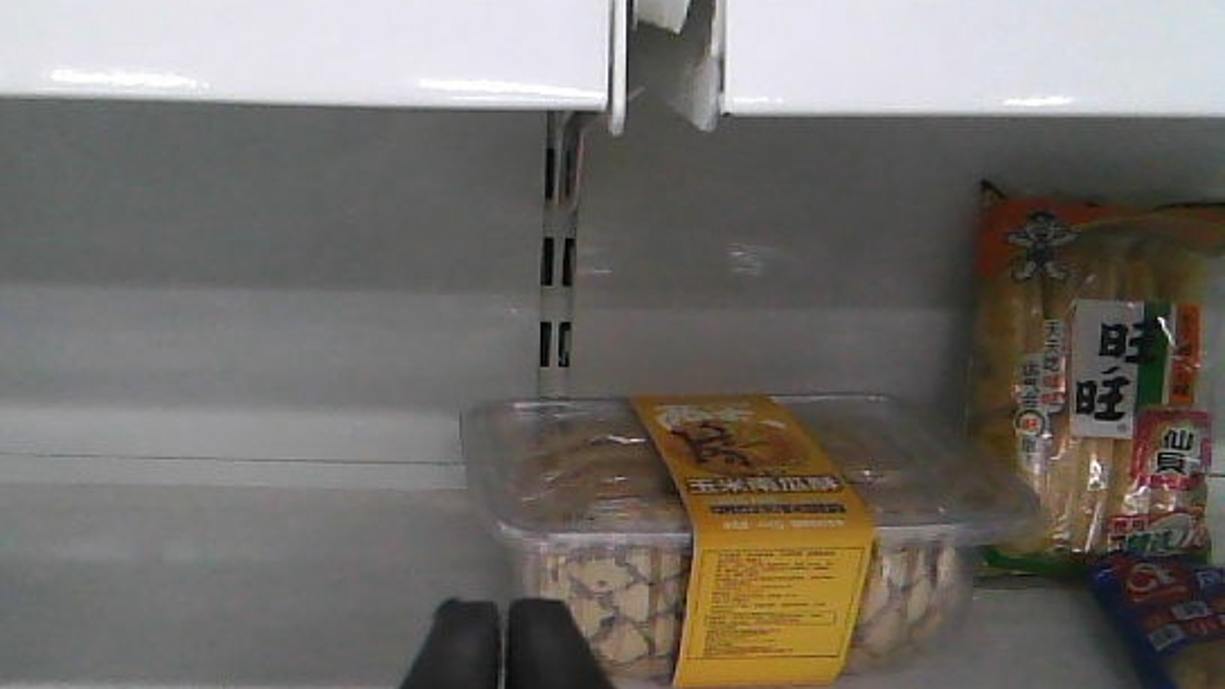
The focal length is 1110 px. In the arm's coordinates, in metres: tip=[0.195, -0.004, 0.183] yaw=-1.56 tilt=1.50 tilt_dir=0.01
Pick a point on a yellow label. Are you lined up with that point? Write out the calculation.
Yellow label: at (782, 528)
Going straight down, the gripper lands: below the image
Error right in the image ≈ 0.113 m
Error up in the image ≈ 0.284 m
Image right, in the arm's axes = (cos(yaw), sin(yaw)) = (cos(-1.56), sin(-1.56)) = (0.011, -1.000)
Image up, in the arm's axes = (-sin(yaw), cos(yaw)) = (1.000, 0.011)
Move = error right × image right + error up × image up = 0.113 × (0.011, -1.000) + 0.284 × (1.000, 0.011) = (0.285, -0.110) m
New position = tip + move = (0.195, -0.004) + (0.285, -0.110) = (0.480, -0.114) m
Distance to move = √(0.285² + (-0.110)²) = 0.305 m
Lined up (within 0.02 m)? 0.305 ≥ 0.02, so no
